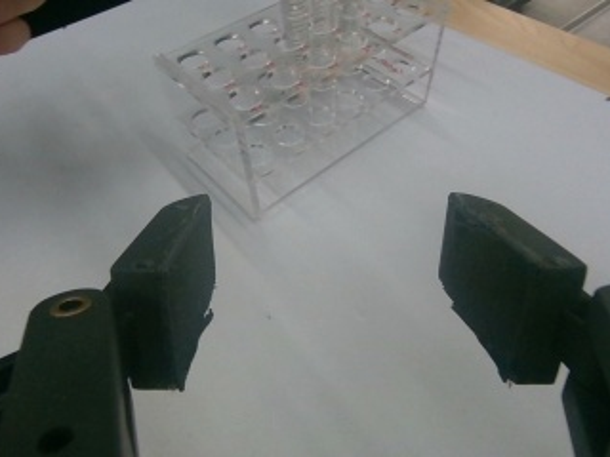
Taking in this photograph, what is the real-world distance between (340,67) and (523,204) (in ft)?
0.43

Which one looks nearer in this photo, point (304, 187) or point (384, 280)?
point (384, 280)

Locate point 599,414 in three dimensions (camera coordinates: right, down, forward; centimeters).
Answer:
(4.6, 2.9, 6.5)

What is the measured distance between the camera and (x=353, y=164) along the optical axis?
26.7 centimetres

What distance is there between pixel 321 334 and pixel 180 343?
13.0cm

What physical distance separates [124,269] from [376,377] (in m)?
0.14

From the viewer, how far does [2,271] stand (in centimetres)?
22.9

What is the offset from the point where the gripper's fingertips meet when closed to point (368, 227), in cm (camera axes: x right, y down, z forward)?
(2.9, -0.9, 12.5)

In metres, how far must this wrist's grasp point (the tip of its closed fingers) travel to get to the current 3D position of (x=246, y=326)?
0.11

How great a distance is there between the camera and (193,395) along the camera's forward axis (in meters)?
0.19

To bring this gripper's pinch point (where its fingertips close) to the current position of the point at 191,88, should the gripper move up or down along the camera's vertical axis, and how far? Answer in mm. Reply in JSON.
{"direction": "up", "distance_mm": 80}

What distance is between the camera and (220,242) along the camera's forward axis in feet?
0.77

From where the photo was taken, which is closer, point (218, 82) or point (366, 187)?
point (218, 82)

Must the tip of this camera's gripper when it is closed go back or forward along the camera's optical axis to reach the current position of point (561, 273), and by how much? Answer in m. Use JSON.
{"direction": "back", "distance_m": 0.038}

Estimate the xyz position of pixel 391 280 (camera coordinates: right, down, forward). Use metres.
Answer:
(0.045, 0.027, 0.217)

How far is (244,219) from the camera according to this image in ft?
0.80

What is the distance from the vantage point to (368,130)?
0.28 metres

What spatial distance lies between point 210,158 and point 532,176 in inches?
8.05

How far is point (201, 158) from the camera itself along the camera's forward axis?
0.905 feet

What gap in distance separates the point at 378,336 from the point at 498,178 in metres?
0.13

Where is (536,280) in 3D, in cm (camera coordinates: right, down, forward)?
(4.2, 1.0, 7.5)

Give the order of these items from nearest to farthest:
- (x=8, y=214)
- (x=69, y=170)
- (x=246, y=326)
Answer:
(x=246, y=326) < (x=8, y=214) < (x=69, y=170)

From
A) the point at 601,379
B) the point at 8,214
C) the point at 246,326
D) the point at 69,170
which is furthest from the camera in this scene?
the point at 69,170

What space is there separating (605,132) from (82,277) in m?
0.34

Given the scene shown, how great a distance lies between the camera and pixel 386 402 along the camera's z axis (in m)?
0.18

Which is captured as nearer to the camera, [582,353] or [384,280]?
[582,353]

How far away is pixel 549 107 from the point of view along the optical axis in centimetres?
29.2
